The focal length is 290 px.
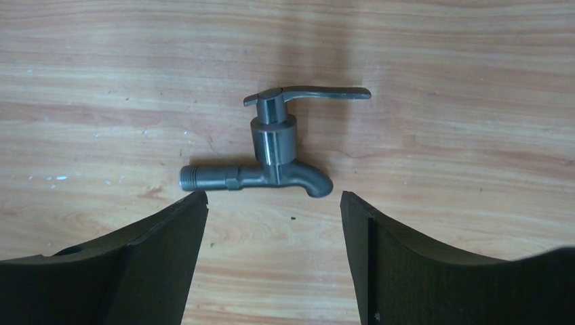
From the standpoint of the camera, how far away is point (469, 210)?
0.732 ft

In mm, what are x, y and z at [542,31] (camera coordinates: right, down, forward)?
(151, -76, 170)

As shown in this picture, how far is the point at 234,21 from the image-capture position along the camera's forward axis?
178 millimetres

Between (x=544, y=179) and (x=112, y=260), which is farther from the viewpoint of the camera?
(x=544, y=179)

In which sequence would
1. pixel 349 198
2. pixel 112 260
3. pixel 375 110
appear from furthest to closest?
pixel 375 110, pixel 349 198, pixel 112 260

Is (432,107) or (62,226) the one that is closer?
(432,107)

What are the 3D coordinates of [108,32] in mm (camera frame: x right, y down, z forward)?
(-113, -82, 185)

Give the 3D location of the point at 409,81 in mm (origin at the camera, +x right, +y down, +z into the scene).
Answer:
(80, -51, 186)

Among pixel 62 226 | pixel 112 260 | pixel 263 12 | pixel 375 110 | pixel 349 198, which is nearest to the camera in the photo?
pixel 112 260

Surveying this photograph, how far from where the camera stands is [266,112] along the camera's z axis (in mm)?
174

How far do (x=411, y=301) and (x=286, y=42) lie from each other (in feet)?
0.519

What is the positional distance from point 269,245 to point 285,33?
0.167 metres

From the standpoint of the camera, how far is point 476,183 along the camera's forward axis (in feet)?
0.698

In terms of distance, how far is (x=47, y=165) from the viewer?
22.9 centimetres

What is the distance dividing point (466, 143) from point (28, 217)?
360 mm

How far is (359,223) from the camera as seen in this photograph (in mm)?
114

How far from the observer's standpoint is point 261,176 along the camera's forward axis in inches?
7.93

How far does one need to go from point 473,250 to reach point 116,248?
0.262 metres

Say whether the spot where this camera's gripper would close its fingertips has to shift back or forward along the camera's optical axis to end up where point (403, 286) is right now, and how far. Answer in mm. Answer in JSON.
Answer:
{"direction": "back", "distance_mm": 76}

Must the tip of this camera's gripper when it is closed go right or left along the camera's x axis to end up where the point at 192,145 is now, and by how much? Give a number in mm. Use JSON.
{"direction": "left", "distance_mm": 62}

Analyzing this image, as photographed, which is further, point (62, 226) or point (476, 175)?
point (62, 226)

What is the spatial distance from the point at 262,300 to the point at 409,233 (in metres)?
0.225

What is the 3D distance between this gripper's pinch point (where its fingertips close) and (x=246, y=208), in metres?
0.091

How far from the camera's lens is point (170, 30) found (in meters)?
0.182

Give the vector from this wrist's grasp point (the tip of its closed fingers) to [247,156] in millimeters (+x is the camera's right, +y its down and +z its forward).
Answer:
(-21, -23, 66)

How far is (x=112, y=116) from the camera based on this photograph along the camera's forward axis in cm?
20.9

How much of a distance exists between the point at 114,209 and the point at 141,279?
0.623ft
